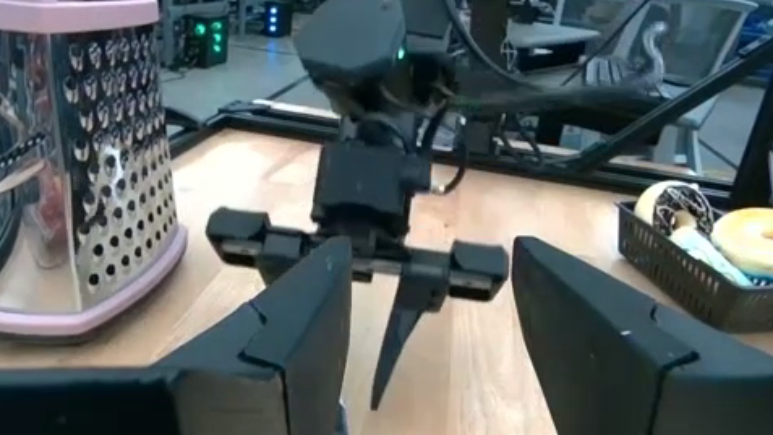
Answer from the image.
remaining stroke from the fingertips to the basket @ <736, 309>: 0.252 meters
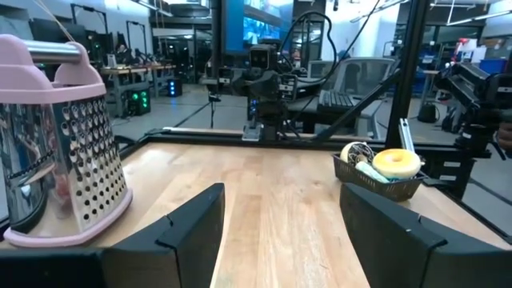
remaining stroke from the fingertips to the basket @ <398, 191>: 0.322 meters
